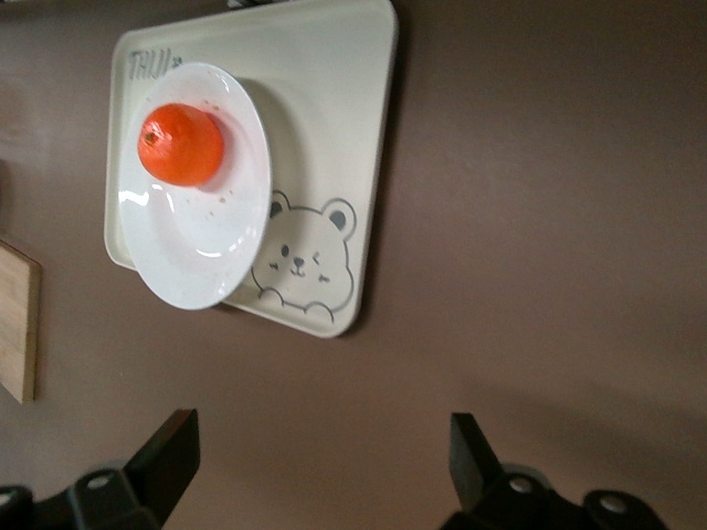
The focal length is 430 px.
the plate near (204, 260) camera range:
440 millimeters
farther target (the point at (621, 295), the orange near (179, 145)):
the orange near (179, 145)
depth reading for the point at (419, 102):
306 millimeters
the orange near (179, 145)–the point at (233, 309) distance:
161 millimeters
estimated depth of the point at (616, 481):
250 millimeters
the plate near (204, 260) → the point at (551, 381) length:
337 millimeters
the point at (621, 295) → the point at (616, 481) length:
111 millimeters
